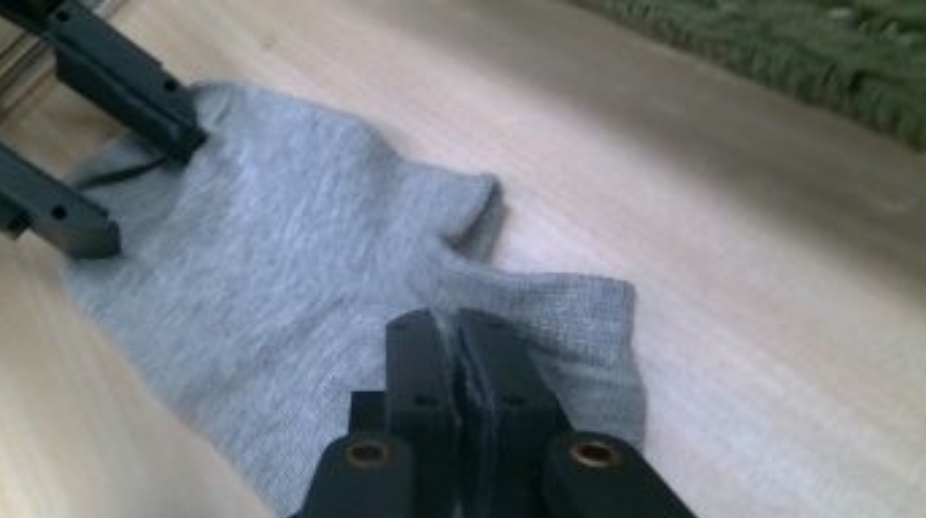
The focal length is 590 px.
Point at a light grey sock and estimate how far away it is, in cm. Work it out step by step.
Location: (303, 236)
Endpoints: (217, 444), (486, 175)
Size in the image = sqrt((486 - 217)^2 + (444 - 175)^2) = 380 px
Actual size ≈ 7.9 cm
Depth = focal length * actual size / size in the image = 590 * 7.9 / 380 = 12.3 cm
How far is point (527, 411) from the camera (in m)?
0.070
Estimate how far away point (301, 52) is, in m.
0.163
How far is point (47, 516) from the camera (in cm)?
13.4
